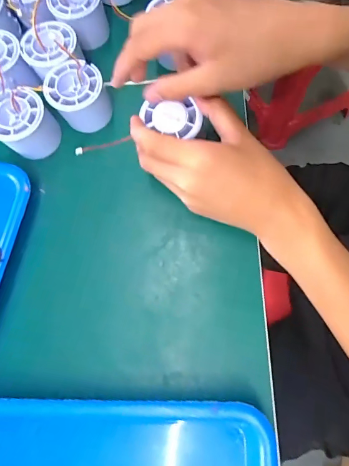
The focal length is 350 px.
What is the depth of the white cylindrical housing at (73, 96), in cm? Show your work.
Edges: (80, 60), (80, 132)
True size ≈ 7.3 cm
Size in pixels = 132 − 60 = 72 px
Distance = focal length × true size / size in pixels = 350 × 7.3 / 72 = 35.5 cm
